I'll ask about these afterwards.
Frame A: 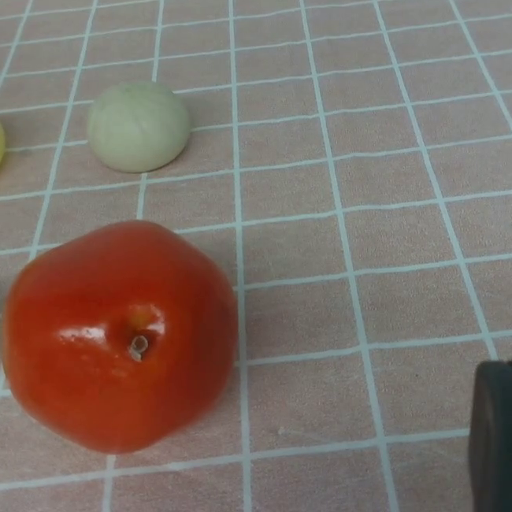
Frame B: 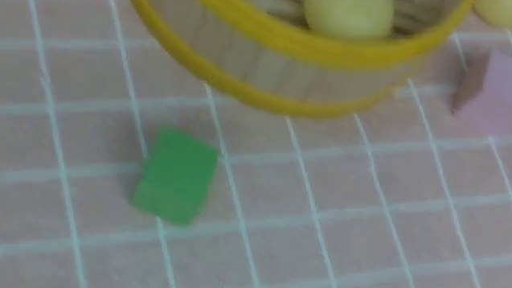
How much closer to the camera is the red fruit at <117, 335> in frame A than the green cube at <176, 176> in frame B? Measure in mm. 179
